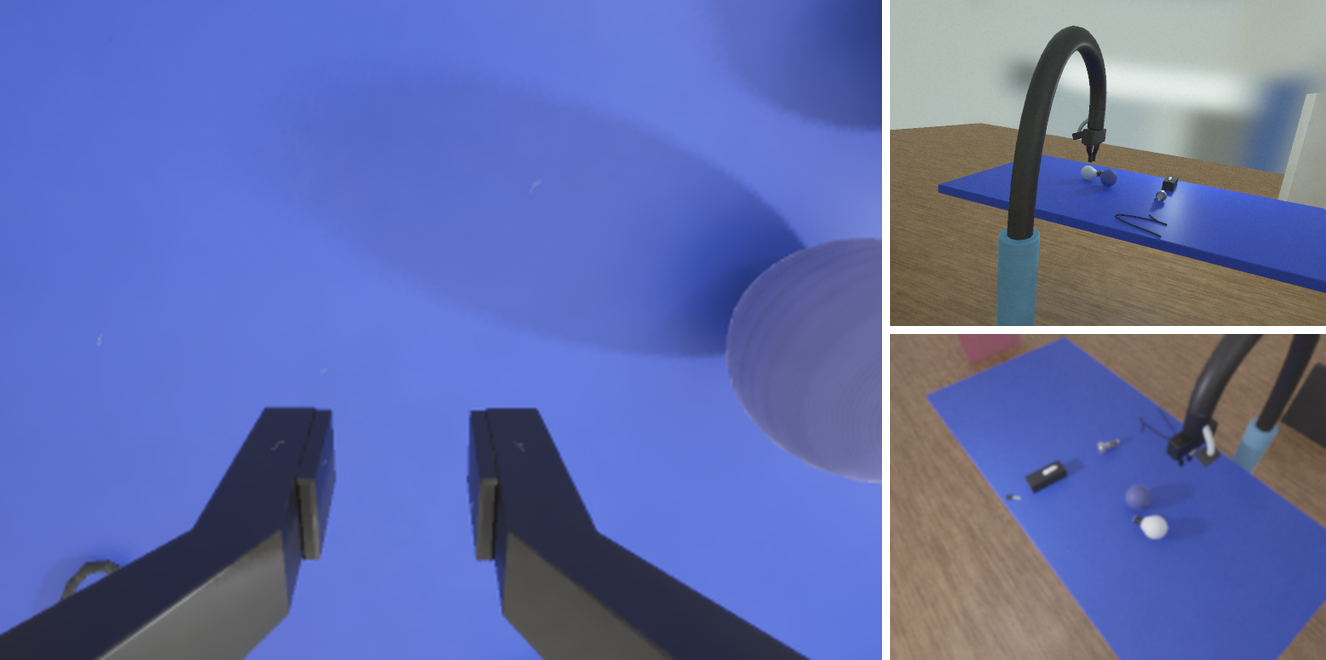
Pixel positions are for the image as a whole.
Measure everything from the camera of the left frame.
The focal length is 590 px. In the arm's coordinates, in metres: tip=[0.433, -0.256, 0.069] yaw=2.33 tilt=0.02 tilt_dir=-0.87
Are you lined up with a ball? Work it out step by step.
Ball: pixel (876, 360)
Where the gripper would land: (419, 222)
Offset right in the picture ≈ 0.109 m
Offset up in the picture ≈ -0.016 m
Picture right, in the arm's axes = (cos(yaw), sin(yaw)) = (cos(2.33), sin(2.33)) = (-0.688, 0.725)
Picture up, in the arm's axes = (-sin(yaw), cos(yaw)) = (-0.725, -0.688)
Move = offset right * picture right + offset up * picture up = 0.109 * (-0.688, 0.725) + (-0.016) * (-0.725, -0.688) = (-0.063, 0.090) m
Target = tip + move = (0.433, -0.256) + (-0.063, 0.090) = (0.370, -0.166) m
Length of the move = sqrt((-0.063)^2 + 0.090^2) = 0.110 m
Lined up (within 0.02 m)? 0.110 >= 0.02, so no
